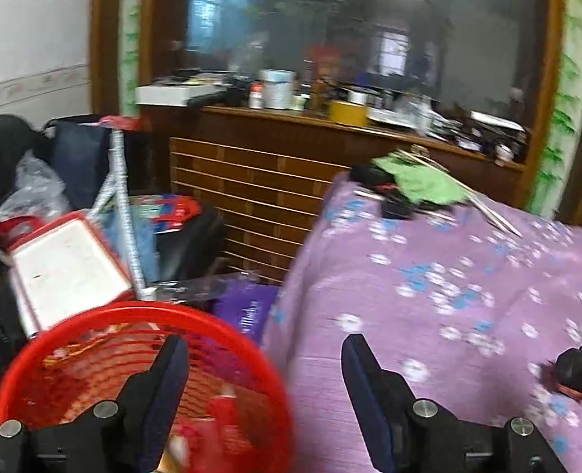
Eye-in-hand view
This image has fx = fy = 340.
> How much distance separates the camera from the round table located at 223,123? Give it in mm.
I don't see a round table.
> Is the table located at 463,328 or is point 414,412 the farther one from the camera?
That would be the table located at 463,328.
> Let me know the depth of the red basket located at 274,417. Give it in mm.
It's 206 mm away.
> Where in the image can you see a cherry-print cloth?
This image doesn't seem to have a cherry-print cloth in it.
